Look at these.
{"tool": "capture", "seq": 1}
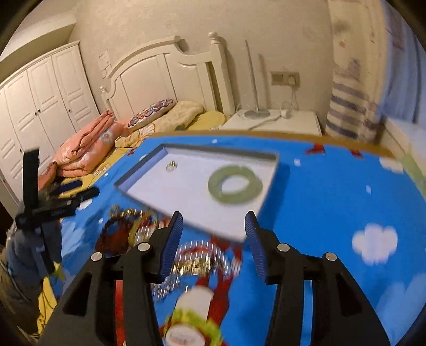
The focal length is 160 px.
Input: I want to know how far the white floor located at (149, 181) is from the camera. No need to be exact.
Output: About 34 centimetres
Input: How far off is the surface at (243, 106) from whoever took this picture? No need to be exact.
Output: About 102 centimetres
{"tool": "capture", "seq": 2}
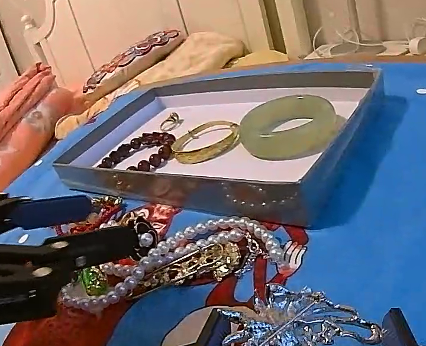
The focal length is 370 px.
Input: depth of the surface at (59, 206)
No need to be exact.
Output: About 24 centimetres
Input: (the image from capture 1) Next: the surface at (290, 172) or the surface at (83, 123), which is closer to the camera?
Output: The surface at (290, 172)
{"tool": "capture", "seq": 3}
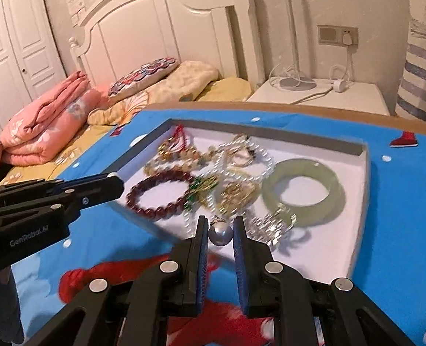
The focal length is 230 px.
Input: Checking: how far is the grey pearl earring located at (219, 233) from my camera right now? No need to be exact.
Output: About 12 centimetres
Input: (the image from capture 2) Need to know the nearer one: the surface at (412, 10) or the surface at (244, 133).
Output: The surface at (244, 133)
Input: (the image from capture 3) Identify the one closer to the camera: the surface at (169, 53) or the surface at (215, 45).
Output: The surface at (215, 45)
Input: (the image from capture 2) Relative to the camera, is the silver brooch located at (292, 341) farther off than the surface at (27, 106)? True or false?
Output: False
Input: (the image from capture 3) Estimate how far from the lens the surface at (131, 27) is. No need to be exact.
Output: About 109 centimetres
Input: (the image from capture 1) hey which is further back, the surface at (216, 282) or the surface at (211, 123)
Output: The surface at (211, 123)
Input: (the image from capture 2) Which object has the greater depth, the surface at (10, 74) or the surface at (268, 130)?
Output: The surface at (10, 74)
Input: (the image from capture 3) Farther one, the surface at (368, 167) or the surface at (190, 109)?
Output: The surface at (190, 109)
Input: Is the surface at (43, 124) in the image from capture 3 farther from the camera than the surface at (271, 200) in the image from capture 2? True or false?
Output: True
